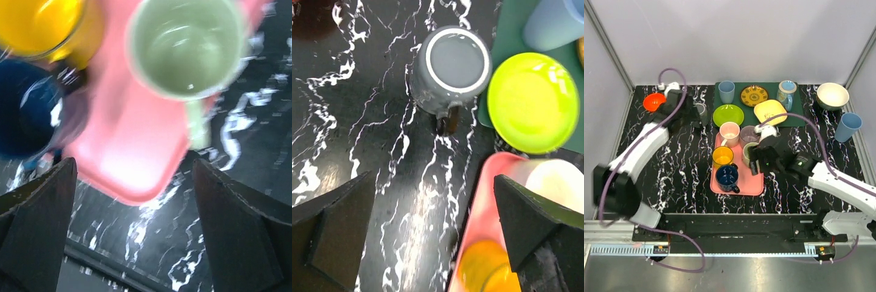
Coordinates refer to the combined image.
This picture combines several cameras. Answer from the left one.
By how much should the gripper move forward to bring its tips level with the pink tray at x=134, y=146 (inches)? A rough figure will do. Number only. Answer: 4
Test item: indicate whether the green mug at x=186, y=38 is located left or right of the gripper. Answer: right
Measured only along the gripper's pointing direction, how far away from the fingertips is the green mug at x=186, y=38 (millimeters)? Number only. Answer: 169
